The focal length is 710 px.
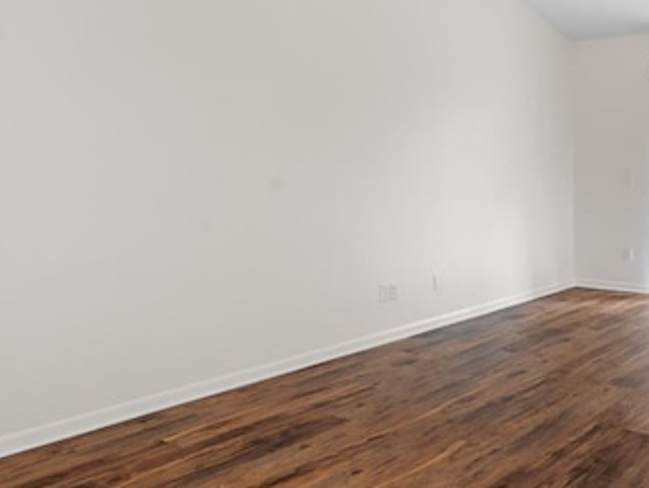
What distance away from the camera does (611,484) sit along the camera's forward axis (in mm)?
2546

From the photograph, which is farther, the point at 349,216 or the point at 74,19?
the point at 349,216

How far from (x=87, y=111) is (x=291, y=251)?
142cm

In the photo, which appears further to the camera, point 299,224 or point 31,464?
point 299,224

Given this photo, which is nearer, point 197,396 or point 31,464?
point 31,464

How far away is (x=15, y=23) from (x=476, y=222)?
3.66m

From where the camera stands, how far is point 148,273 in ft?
12.1

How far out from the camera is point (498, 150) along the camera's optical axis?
591cm

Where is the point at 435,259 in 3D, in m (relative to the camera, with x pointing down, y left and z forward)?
(0.11, -0.84, 5.32)

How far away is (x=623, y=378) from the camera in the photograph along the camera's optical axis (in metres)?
3.83

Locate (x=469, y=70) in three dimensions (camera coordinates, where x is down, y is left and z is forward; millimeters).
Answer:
(-1411, -1181, 5566)

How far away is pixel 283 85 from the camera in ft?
13.7

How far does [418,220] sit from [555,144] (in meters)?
2.31

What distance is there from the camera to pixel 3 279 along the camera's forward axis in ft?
10.5

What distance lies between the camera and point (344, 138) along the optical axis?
4.56 metres

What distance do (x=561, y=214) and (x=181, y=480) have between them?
500 cm

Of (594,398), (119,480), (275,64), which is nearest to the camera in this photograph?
(119,480)

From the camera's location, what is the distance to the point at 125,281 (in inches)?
142

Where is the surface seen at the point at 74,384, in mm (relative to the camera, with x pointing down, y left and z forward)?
(608, 1083, 3469)

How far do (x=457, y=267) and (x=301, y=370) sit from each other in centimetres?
176

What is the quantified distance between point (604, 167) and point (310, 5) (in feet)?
12.5

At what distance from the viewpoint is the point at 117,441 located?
11.0ft

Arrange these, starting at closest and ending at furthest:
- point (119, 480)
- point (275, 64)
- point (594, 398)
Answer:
point (119, 480) → point (594, 398) → point (275, 64)
